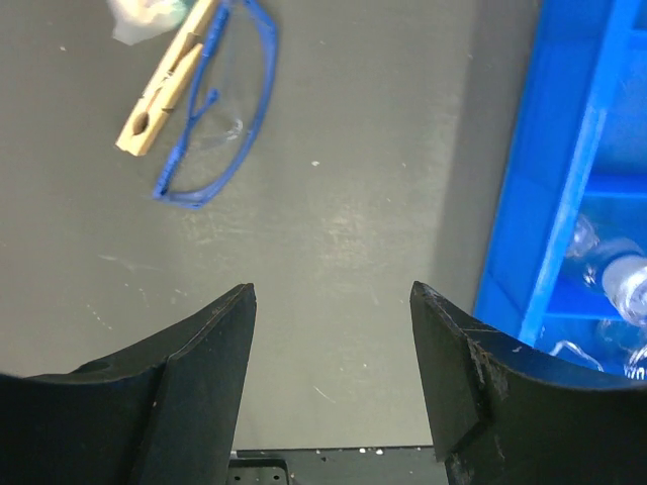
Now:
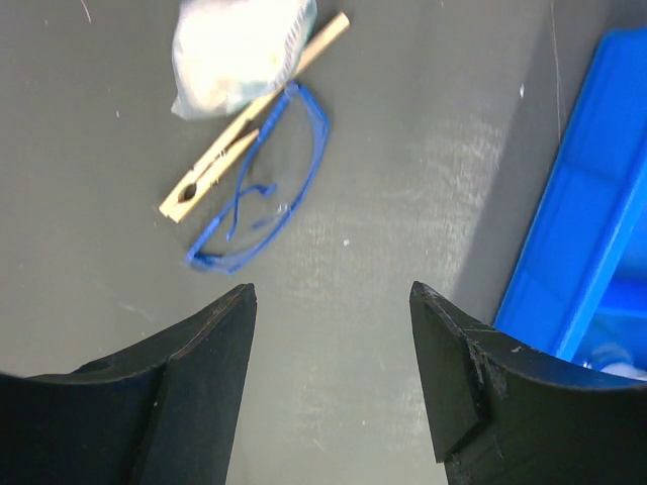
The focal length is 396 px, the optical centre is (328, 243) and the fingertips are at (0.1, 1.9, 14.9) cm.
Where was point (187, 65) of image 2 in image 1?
out of view
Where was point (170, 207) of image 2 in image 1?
[126, 141]
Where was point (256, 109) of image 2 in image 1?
[195, 20]
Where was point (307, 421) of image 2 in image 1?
[304, 366]
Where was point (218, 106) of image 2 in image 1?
[153, 20]
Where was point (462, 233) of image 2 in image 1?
[441, 142]
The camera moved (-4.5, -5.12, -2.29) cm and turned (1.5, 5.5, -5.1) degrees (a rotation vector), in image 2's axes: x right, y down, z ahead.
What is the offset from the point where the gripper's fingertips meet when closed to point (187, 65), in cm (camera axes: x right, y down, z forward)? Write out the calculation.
In image 1: out of view, so can't triangulate
Depth ≈ 23.5 cm
Right of the camera ≈ -8.5 cm
Down from the camera ≈ -10.7 cm
From the fingertips = (right, down, depth) - fingertips = (-8.5, -10.7, 23.5) - (0.1, 1.9, 14.9) = (-8.6, -12.6, 8.6) cm
Between the fingers? no
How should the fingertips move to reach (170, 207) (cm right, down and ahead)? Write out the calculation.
In image 1: (126, 141)
Lens distortion: small
Without the rotation = (126, 141) rotated by (-1.5, -5.5, 5.1) degrees = (87, 127)
Shift in x = 87 - 170 = -83 px
Pixels from centre = 87 - 328 = -241 px
Depth = (focal length × move right - pixels from centre × move ahead) / shift = (396 × (-4.5) - (-241) × (-2.29)) / (-83) = (-1782 - 551.89) / (-83) = -2333.89 / (-83) = 28.1 cm
Right of the camera = (x - centre x) × depth / focal length = (170 - 328) × 28.1 / 396 = -11.2 cm
Down from the camera = (y - centre y) × depth / focal length = (207 - 243) × 28.1 / 396 = -2.6 cm
From the fingertips = (right, down, depth) - fingertips = (-11.2, -2.6, 28.1) - (0.1, 1.9, 14.9) = (-11.3, -4.5, 13.2) cm
Between the fingers? no
